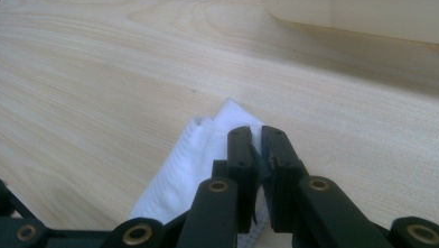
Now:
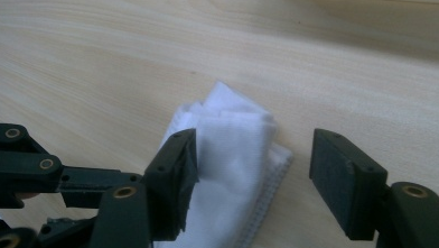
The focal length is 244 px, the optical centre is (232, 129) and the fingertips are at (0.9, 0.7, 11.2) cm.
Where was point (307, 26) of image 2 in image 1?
[301, 53]
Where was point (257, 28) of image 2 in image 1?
[255, 53]
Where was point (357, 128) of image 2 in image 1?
[346, 148]
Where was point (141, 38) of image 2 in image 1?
[144, 56]
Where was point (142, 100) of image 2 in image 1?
[143, 115]
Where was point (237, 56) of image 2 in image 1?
[237, 77]
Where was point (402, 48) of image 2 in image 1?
[385, 78]
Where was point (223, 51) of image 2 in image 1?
[223, 72]
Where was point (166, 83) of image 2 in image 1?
[167, 99]
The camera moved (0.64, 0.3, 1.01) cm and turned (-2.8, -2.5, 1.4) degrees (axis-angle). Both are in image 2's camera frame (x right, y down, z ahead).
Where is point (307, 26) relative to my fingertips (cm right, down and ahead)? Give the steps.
In image 1: (301, 53)
Lens distortion: small
Corrected for the turn = (301, 53) rotated by (2.8, 2.5, -1.4) degrees = (312, 37)
Shift in y = 37 - 26 = 11 px
Pixels from centre = 37 - 129 = -92 px
Depth = (focal length * move down - pixels from centre * move ahead) / shift = (244 * 0.3 - (-92) * 1.01) / 11 = (73.2 - (-92.92)) / 11 = 166.12 / 11 = 15.1 cm
Right of the camera = (x - centre x) * depth / focal length = (307 - 232) * 15.1 / 244 = 4.6 cm
Down from the camera = (y - centre y) * depth / focal length = (26 - 129) * 15.1 / 244 = -6.4 cm
From the fingertips = (right, down, depth) - fingertips = (4.6, -6.4, 15.1) - (0.9, 0.7, 11.2) = (3.7, -7.1, 3.9) cm
Between the fingers? no
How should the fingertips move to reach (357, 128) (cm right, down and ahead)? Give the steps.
In image 1: (346, 148)
Lens distortion: small
Corrected for the turn = (346, 148) rotated by (2.8, 2.5, -1.4) degrees = (359, 133)
Shift in y = 133 - 128 = 5 px, too small to triangulate
Depth by eye ≈ 12.7 cm
Right of the camera = (x - centre x) * depth / focal length = (357 - 232) * 12.7 / 244 = 6.5 cm
Down from the camera = (y - centre y) * depth / focal length = (128 - 129) * 12.7 / 244 = -0.1 cm
From the fingertips = (right, down, depth) - fingertips = (6.5, -0.1, 12.7) - (0.9, 0.7, 11.2) = (5.6, -0.8, 1.5) cm
Between the fingers? no
